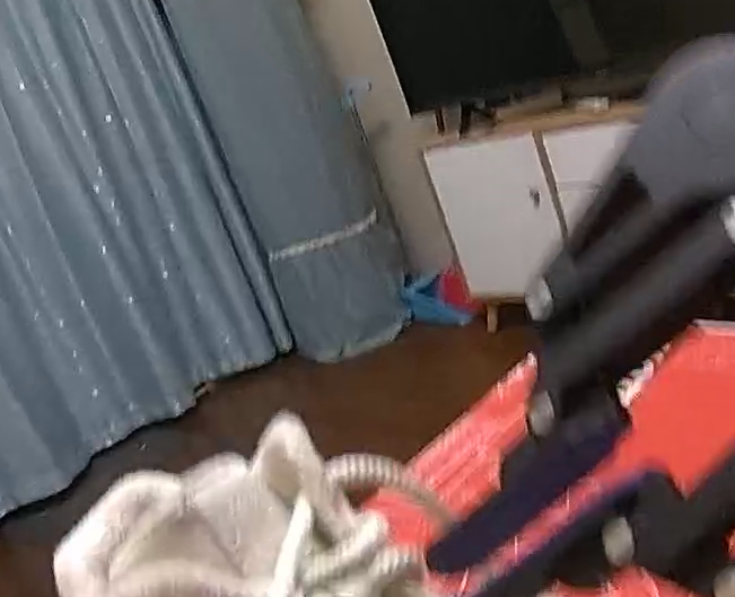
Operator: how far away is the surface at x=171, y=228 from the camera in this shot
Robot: Somewhere near 263.7 centimeters.
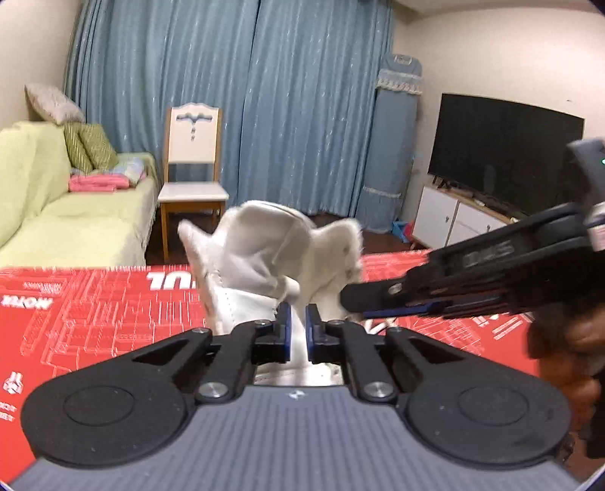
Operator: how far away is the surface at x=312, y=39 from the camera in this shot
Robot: Somewhere near 202.7 centimeters.
